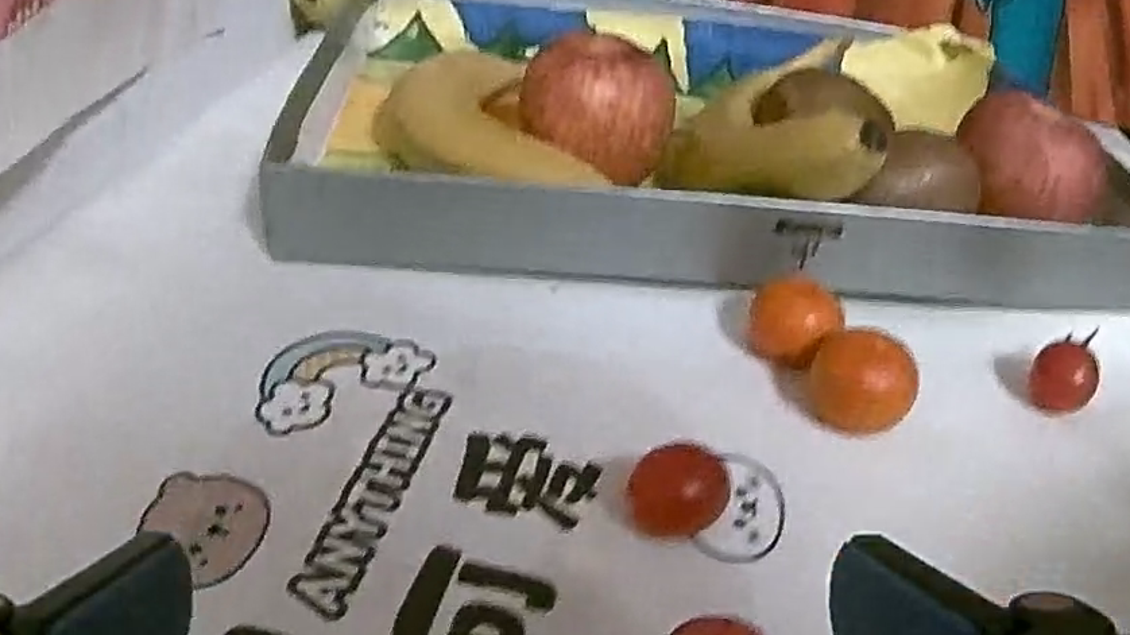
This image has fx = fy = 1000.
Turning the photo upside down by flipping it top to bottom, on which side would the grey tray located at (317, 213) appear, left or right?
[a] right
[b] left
[b]
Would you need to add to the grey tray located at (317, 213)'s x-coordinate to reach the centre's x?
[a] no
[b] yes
[b]
